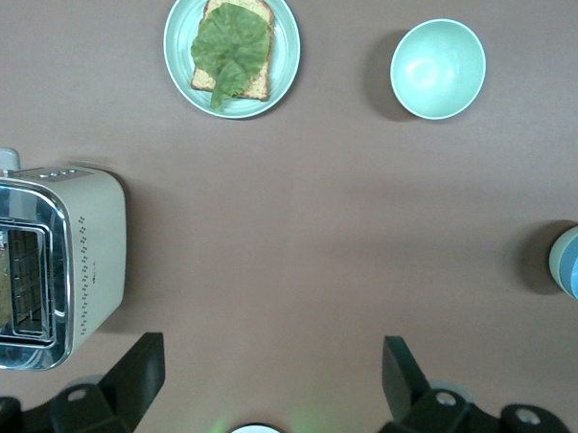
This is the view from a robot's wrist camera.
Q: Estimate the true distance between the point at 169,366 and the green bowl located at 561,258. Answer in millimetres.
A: About 699 mm
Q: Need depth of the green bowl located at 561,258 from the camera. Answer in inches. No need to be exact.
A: About 23 in
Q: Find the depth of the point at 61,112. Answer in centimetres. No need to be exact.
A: About 59 cm
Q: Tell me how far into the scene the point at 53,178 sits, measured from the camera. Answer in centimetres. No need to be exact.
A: About 48 cm
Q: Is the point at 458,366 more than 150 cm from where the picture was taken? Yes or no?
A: No
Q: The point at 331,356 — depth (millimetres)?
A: About 680 mm
